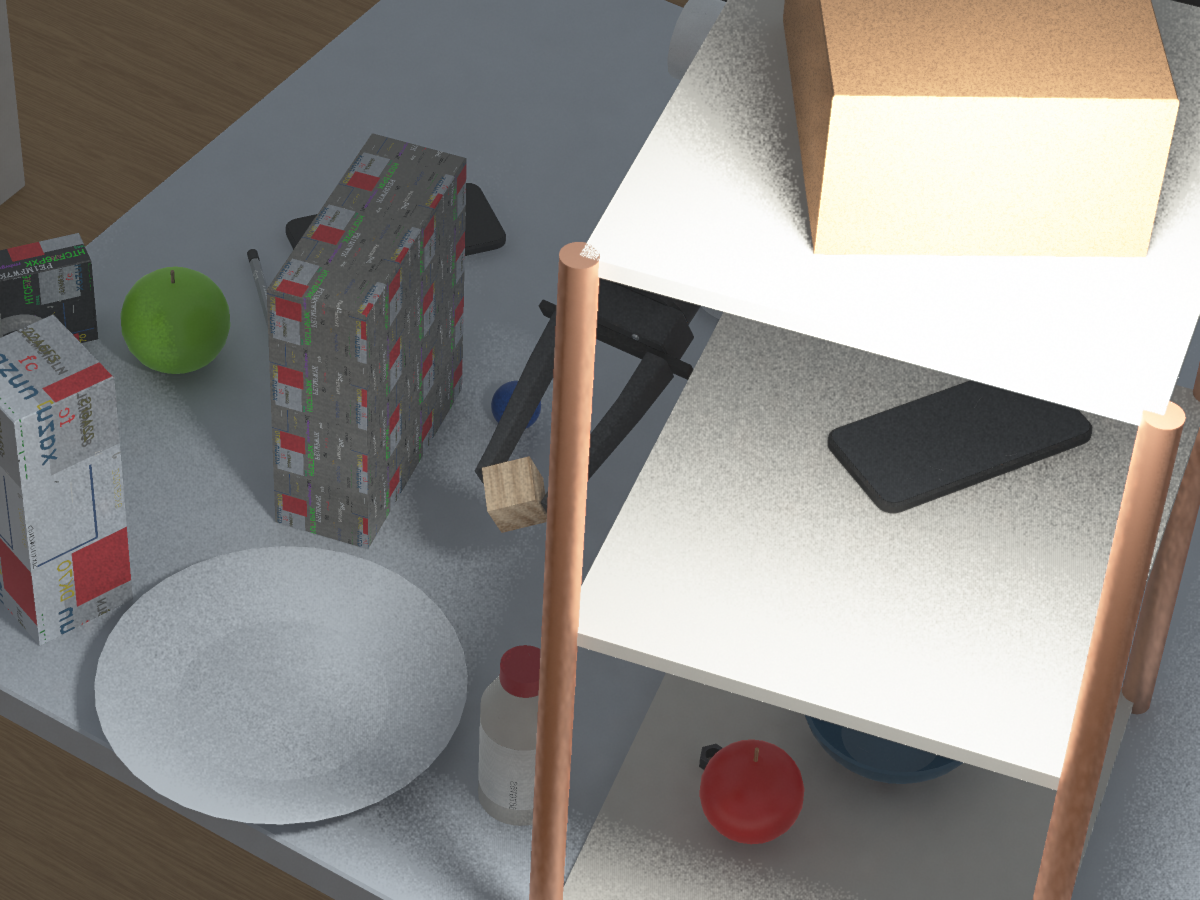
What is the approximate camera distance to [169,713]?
1.97 meters

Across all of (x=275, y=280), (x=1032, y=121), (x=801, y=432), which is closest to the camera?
(x=1032, y=121)

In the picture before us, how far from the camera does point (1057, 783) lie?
162.7 cm

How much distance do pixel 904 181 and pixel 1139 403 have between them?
0.495 feet

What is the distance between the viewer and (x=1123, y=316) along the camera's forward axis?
4.884 feet

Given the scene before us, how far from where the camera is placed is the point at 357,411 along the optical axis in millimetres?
2007

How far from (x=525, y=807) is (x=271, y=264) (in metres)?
0.55

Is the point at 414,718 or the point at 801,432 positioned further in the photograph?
the point at 414,718

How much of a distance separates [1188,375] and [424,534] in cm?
56.3

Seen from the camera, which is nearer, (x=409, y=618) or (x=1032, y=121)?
(x=1032, y=121)

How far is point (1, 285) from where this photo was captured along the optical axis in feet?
7.08

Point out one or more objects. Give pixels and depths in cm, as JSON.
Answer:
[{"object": "phone", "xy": [952, 442], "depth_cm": 178.6}]

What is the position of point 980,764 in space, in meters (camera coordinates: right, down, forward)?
(0.196, 0.162, 1.638)

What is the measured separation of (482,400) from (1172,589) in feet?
1.70

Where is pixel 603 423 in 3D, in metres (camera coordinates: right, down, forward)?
(0.002, -0.016, 1.957)

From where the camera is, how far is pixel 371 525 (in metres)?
2.08

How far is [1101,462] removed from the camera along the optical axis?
1792mm

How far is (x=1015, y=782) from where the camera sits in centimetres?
195.9
